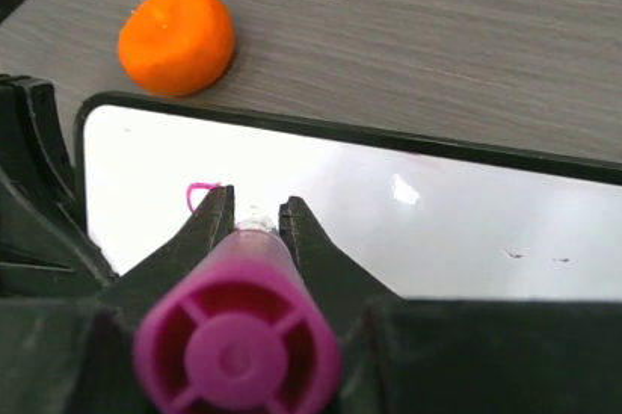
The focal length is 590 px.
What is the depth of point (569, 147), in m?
0.313
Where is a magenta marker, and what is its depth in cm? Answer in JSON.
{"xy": [236, 349], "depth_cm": 4.8}
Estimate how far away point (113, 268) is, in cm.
26.1
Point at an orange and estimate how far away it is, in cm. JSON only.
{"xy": [175, 47], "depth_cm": 39.1}
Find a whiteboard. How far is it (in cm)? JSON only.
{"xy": [440, 227], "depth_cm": 18.9}
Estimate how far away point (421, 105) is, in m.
0.359
